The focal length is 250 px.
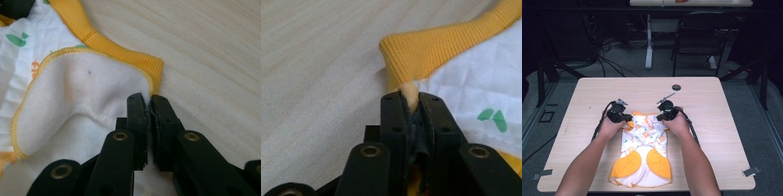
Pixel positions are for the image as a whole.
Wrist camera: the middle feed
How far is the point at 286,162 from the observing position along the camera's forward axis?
103 millimetres

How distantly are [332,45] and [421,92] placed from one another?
5.6cm

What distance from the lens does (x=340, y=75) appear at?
0.396 ft

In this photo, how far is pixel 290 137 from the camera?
10.7cm

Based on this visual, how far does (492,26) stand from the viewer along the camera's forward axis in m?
0.12

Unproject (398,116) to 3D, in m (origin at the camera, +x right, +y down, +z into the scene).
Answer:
(0.002, 0.006, 0.084)

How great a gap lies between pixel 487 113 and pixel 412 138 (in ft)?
0.13

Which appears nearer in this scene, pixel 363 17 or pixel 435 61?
pixel 435 61

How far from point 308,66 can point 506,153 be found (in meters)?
0.10

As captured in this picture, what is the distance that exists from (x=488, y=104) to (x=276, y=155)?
0.301 ft

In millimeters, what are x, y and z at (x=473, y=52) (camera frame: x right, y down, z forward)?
(38, -21, 117)

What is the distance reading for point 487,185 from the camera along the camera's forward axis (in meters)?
0.06

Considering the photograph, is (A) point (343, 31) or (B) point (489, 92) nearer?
(B) point (489, 92)

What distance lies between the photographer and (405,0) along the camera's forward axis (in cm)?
14.3

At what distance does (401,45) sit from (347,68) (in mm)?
32

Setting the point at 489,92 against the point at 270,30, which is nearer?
the point at 489,92

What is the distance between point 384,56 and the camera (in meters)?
0.11

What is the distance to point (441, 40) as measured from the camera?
0.11 metres

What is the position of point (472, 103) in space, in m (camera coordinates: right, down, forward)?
(0.034, 0.002, 0.103)

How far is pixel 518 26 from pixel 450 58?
0.04 meters

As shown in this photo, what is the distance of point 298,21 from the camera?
0.13 meters
